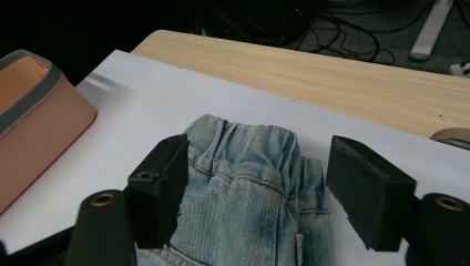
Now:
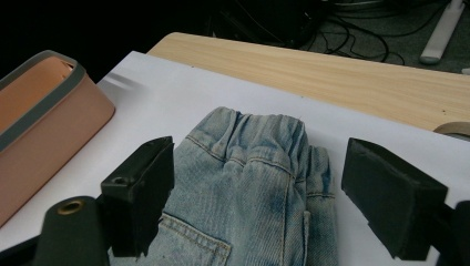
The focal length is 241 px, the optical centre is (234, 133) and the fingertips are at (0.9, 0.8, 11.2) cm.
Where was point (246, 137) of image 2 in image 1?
[234, 150]
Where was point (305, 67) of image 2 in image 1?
[296, 68]
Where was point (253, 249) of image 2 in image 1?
out of view
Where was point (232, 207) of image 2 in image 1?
[219, 227]
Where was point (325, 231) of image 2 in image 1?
[319, 251]
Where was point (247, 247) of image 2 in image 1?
out of view
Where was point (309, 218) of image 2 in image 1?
[302, 242]
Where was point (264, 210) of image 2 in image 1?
[253, 235]
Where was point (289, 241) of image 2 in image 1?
out of view
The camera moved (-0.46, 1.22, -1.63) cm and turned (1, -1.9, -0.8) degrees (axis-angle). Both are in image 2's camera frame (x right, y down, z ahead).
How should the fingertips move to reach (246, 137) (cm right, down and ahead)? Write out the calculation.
In image 1: (234, 150)
Lens distortion: small
With the camera's turn undone = (234, 150) rotated by (-1, 1.9, 0.8) degrees = (242, 154)
Shift in y = 154 − 137 = 17 px
Pixels from centre = 154 − 133 = 21 px
Depth = (focal length × move down − pixels from centre × move ahead) ÷ shift = (241 × 1.22 − 21 × (-1.63)) ÷ 17 = (294.02 − (-34.23)) ÷ 17 = 328.25 ÷ 17 = 19.3 cm
Right of the camera = (x − centre x) × depth ÷ focal length = (246 − 234) × 19.3 ÷ 241 = 1.0 cm
Down from the camera = (y − centre y) × depth ÷ focal length = (137 − 133) × 19.3 ÷ 241 = 0.3 cm
From the fingertips = (right, down, depth) − fingertips = (1.0, 0.3, 19.3) − (0.9, 0.8, 11.2) = (0.1, -0.5, 8.1) cm
Between the fingers? no
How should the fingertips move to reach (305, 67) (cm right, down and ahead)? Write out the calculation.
In image 1: (296, 68)
Lens distortion: small
With the camera's turn undone = (296, 68) rotated by (-1, 1.9, 0.8) degrees = (305, 73)
Shift in y = 73 − 67 = 6 px, too small to triangulate
Depth by eye ≈ 33.7 cm
Right of the camera ≈ 10.0 cm
Down from the camera ≈ -9.4 cm
From the fingertips = (right, down, depth) − fingertips = (10.0, -9.4, 33.7) − (0.9, 0.8, 11.2) = (9.1, -10.2, 22.5) cm
Between the fingers? no
